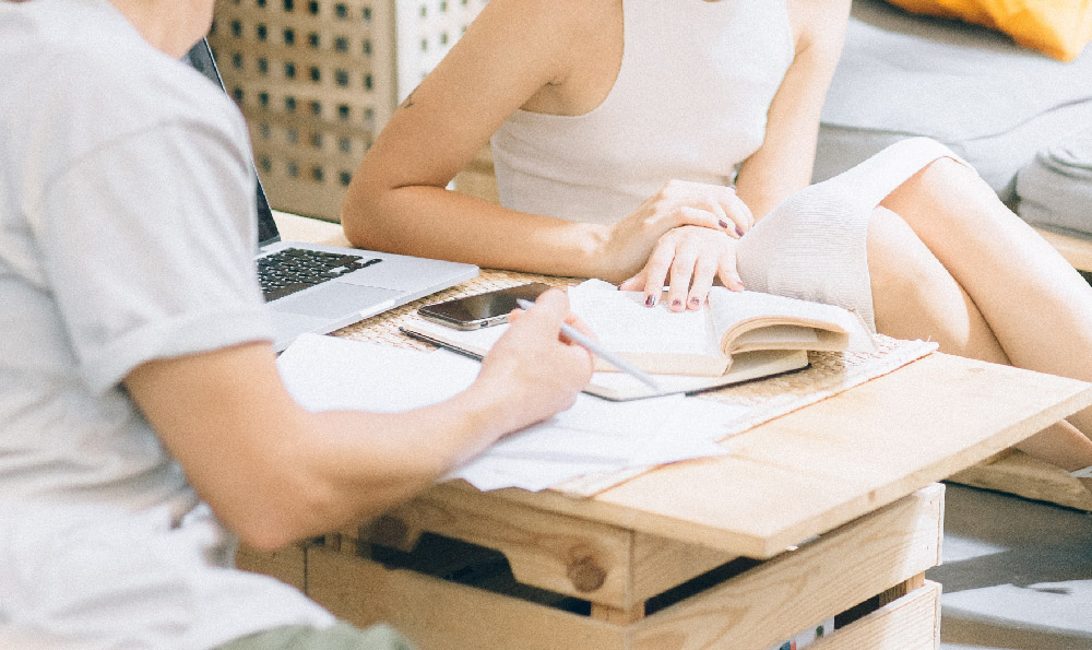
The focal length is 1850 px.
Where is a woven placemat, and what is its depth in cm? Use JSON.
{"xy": [749, 392], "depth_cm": 139.9}
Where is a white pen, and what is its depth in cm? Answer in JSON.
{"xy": [601, 351], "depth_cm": 134.3}
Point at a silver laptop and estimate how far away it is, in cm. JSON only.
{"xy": [331, 269], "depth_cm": 170.1}
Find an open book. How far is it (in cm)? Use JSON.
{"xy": [620, 380], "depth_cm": 138.2}
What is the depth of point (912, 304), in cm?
164.1
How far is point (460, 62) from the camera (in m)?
1.80
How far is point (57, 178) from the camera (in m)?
1.11
